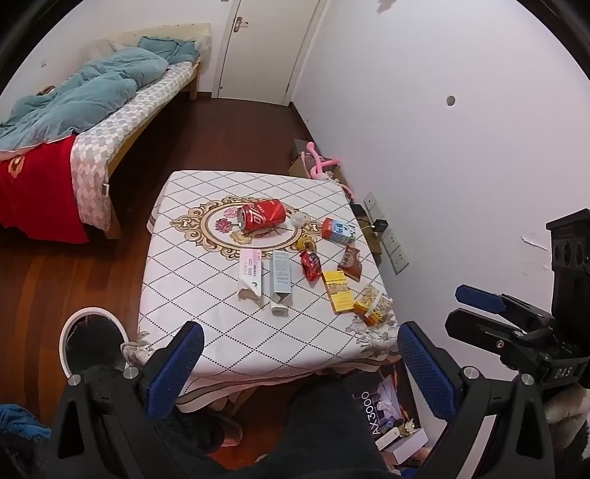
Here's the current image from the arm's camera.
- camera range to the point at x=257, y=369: 371 millimeters
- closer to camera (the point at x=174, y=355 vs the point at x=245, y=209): the point at x=174, y=355
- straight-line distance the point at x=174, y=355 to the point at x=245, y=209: 459 millimeters
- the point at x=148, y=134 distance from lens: 1439 millimeters
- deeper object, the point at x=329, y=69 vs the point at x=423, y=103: the point at x=329, y=69
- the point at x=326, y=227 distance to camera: 598 millimeters
